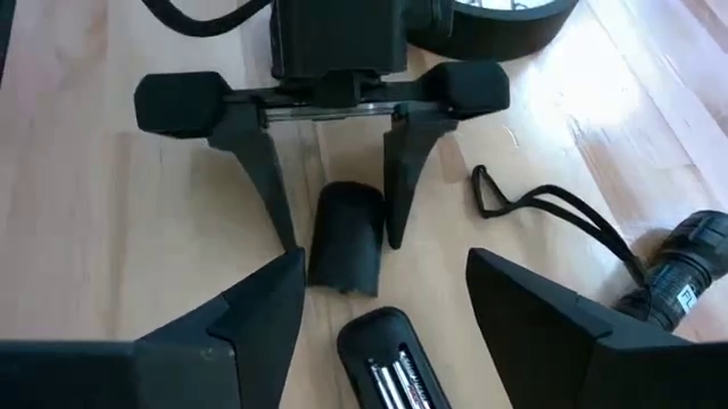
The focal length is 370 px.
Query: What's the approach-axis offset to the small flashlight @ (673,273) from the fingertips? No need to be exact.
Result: 4 in.
